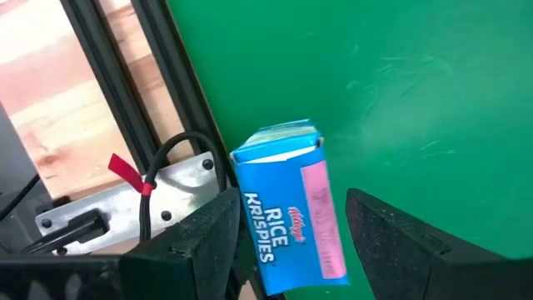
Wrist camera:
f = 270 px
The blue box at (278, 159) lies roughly 19 millimeters from the fingertips.
